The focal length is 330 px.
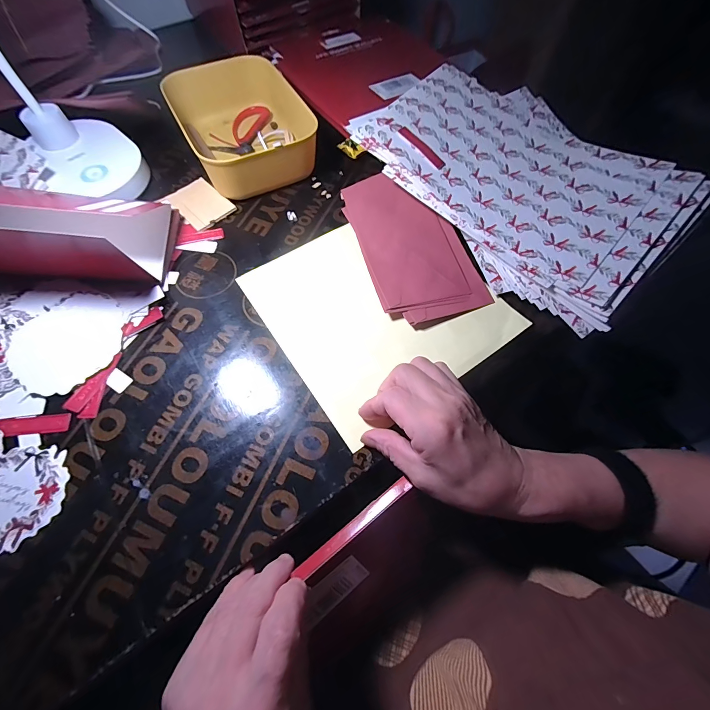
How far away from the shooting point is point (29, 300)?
1.052ft

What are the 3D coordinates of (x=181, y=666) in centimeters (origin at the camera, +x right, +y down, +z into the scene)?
(-9.9, 17.8, 19.1)

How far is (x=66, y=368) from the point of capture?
0.963 feet

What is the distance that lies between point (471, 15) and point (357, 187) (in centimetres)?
95.4

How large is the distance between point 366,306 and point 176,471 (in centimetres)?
22.3

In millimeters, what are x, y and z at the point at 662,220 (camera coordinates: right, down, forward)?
(290, -127, 315)

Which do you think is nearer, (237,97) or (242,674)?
(242,674)

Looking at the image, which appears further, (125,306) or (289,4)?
(289,4)

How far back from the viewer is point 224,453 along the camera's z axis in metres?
0.27

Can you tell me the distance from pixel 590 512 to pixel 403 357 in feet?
0.59

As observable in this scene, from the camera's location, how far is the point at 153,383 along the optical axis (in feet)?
0.98

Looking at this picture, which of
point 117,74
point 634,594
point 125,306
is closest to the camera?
point 634,594

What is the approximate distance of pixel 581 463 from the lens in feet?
0.83

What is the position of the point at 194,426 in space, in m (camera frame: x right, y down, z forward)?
(-0.137, 0.061, 0.284)

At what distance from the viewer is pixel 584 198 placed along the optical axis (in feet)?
1.13

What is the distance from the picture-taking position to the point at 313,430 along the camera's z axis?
0.28 metres

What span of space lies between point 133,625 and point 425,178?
1.464 ft

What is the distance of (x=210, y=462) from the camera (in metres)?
0.27

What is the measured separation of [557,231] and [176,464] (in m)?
0.41

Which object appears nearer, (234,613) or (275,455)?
(234,613)

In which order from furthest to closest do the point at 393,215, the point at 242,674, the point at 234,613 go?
the point at 393,215 > the point at 234,613 > the point at 242,674

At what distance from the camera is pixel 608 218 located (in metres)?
0.33

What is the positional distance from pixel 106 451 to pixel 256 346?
0.482 feet
